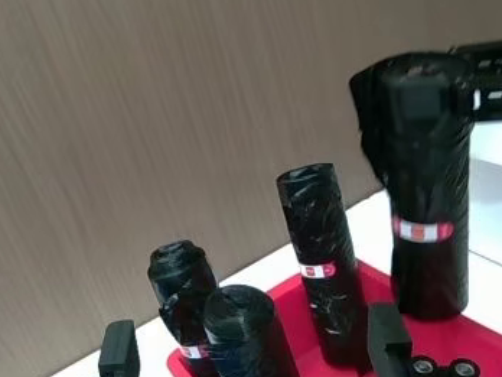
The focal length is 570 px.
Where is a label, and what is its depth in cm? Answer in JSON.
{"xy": [414, 231], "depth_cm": 31.7}
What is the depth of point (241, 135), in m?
0.616
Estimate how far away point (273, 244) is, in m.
0.661
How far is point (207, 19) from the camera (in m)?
0.574
